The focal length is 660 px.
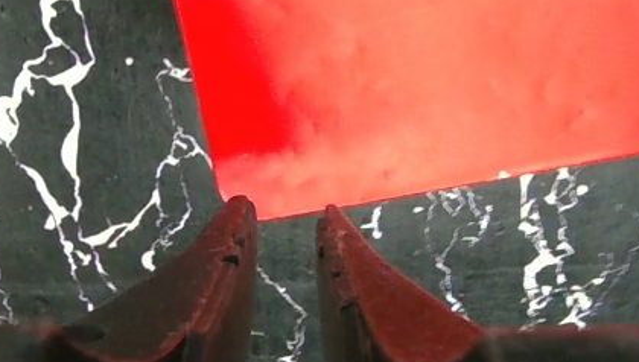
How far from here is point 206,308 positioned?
0.282 feet

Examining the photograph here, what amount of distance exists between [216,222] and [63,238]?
18.5cm

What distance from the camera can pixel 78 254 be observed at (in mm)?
290

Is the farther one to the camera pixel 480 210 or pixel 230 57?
pixel 480 210

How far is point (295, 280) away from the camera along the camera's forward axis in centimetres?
30.4

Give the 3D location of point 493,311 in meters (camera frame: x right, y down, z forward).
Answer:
(0.083, 0.061, 0.321)

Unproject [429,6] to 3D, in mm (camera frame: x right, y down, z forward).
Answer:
(30, -48, 179)

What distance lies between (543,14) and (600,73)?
2.6 cm

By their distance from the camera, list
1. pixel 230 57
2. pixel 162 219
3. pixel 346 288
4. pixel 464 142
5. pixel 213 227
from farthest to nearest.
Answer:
pixel 162 219, pixel 464 142, pixel 230 57, pixel 213 227, pixel 346 288

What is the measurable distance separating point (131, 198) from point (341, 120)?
4.99 inches

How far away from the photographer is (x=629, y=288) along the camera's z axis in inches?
12.58

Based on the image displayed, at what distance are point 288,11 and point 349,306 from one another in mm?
107

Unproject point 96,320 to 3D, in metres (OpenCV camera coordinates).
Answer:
(-0.028, 0.017, 0.082)

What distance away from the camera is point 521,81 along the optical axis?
19.1cm

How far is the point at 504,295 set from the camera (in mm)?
317

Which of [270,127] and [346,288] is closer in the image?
[346,288]

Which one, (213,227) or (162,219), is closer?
(213,227)

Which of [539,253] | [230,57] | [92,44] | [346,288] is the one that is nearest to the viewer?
[346,288]

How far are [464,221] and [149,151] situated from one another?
0.459ft

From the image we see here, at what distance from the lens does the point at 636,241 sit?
1.007 feet

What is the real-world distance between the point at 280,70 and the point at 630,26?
0.328 feet

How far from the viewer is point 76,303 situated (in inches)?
11.90

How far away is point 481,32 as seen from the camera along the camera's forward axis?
183mm
